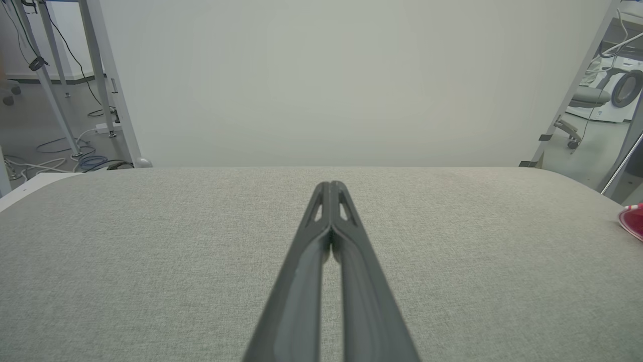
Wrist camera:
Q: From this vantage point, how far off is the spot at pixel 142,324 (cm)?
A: It's about 19.8 cm away.
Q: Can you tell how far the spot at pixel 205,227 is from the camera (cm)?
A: It's about 29.7 cm away.
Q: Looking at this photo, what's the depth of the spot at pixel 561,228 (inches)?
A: The camera is 13.8 in from the spot at pixel 561,228.
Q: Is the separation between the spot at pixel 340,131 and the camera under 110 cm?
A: Yep.
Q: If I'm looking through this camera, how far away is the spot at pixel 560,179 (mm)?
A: Estimated at 530 mm.
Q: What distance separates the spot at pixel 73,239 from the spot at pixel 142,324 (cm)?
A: I get 16.1 cm.
